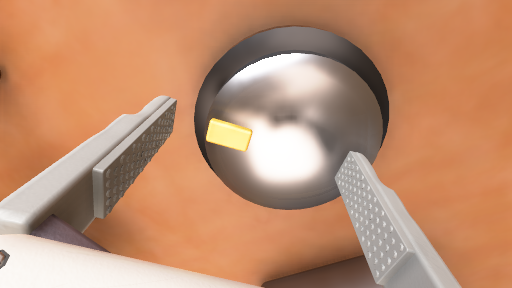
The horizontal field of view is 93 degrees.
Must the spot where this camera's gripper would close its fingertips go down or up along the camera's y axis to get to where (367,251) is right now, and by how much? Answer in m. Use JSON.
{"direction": "down", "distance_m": 0.048}

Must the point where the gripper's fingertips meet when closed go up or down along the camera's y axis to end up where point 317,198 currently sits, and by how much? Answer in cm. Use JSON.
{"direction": "down", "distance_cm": 4.3}

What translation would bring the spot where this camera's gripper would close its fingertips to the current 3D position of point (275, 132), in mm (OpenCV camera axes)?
(9, -6, 11)

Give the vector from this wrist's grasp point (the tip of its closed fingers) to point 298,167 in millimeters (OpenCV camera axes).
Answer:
(26, 18, 23)

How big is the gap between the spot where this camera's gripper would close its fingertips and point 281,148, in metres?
0.02

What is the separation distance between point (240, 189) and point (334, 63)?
0.11 metres

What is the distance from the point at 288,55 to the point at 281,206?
0.370 ft

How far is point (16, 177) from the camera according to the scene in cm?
24.9

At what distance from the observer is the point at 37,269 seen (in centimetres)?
3.7

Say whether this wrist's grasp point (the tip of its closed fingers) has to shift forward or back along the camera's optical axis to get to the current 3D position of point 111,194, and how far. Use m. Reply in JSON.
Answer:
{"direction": "back", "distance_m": 0.061}

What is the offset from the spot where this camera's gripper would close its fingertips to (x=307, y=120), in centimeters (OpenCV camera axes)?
(2.9, -1.3, 0.6)

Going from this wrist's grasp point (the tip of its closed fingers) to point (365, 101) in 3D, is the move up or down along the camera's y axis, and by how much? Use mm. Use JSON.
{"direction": "up", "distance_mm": 25}

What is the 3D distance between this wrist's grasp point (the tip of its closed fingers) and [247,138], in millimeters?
13

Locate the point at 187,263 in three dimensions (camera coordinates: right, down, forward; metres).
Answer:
(-0.086, 0.151, 0.306)

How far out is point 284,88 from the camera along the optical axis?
0.476 ft

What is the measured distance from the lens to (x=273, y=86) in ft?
0.47

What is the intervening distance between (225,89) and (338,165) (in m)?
0.09

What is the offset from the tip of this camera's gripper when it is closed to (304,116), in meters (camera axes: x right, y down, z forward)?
(0.027, -0.016, 0.005)

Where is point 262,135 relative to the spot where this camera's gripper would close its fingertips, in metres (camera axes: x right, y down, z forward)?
(0.001, -0.004, 0.013)

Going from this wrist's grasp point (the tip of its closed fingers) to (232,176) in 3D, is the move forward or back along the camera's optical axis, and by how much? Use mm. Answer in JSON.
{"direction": "forward", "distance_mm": 33}
